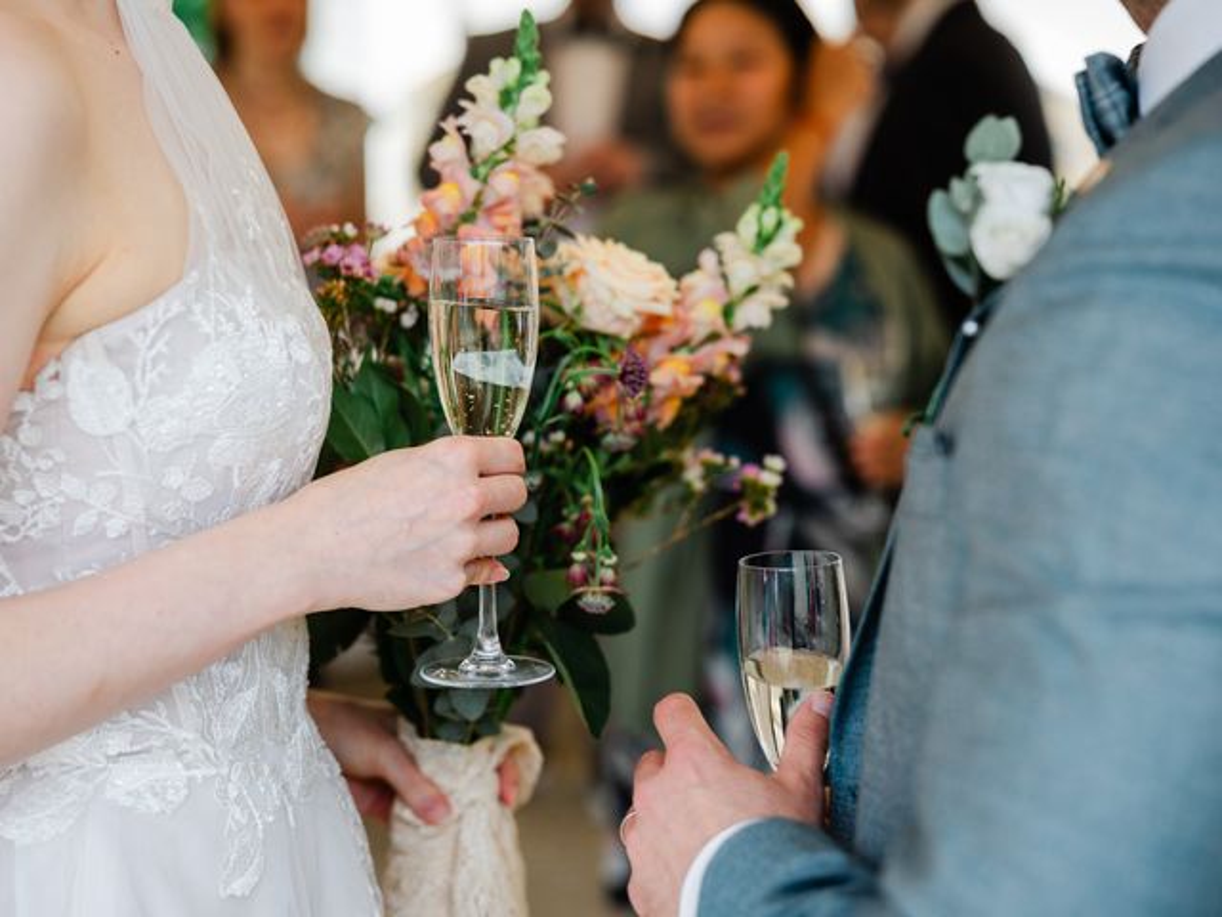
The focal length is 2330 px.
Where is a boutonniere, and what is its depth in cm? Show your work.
Position in the image: (993, 211)
Edges: (972, 297), (1016, 123)
Size in the image = √((1016 - 972)² + (297 - 123)²) = 179 px
Actual size ≈ 7.7 cm
Distance = focal length × actual size / size in the image = 2330 × 7.7 / 179 = 100.2 cm
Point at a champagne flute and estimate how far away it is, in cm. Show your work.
Position in the image: (485, 400)
Edges: (482, 239), (485, 686)
Size in the image = √((485 - 482)² + (686 - 239)²) = 447 px
Actual size ≈ 22.4 cm
Distance = focal length × actual size / size in the image = 2330 × 22.4 / 447 = 116.8 cm
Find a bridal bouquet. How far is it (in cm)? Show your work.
Position in the image: (579, 404)
Edges: (493, 730), (527, 14)
Size in the image = √((527 - 493)² + (730 - 14)²) = 717 px
Actual size ≈ 40.9 cm
Distance = focal length × actual size / size in the image = 2330 × 40.9 / 717 = 132.9 cm
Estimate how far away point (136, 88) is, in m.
1.158
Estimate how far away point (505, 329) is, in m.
1.169
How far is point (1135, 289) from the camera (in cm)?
83.8
